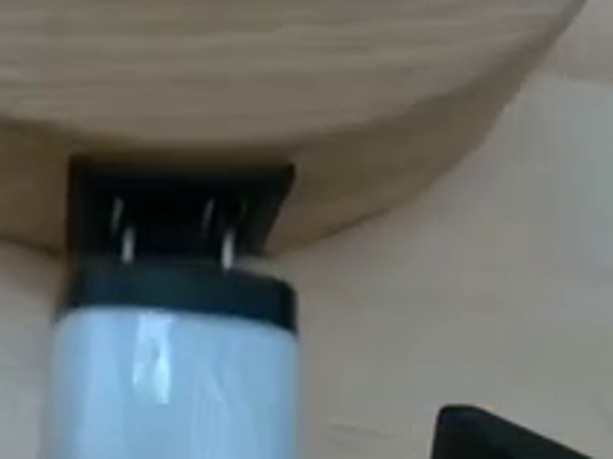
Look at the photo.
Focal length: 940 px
how far away is the spot at pixel (437, 358) from the camera in this shot
Report lengths in inches. Reply in plain English.
The camera is 5.9 inches from the spot at pixel (437, 358).
Tell me how far it is between the spot at pixel (260, 323) and the spot at pixel (283, 111). Report lengths in inches. Reply in plain English.
Around 1.1 inches, point to point.
I need the actual distance from the spot at pixel (85, 318) to the spot at pixel (181, 91), not the on-screen one. Report lengths in inches. Reply in plain English.
My estimate is 1.3 inches.
At what distance from the camera does the spot at pixel (498, 309) appear in inches? Reply in plain English.
The camera is 6.1 inches from the spot at pixel (498, 309).
Work out how far the spot at pixel (85, 318) is from the camera's viewpoint. Report lengths in inches. Reply in plain English.
4.2 inches from the camera.
Quick one: depth of the spot at pixel (396, 158) in inches? Reply in plain English.
The spot at pixel (396, 158) sits about 5.4 inches away.
How far is the spot at pixel (437, 358) away from the spot at pixel (396, 158) in inches? Reply in plain English.
About 1.3 inches.
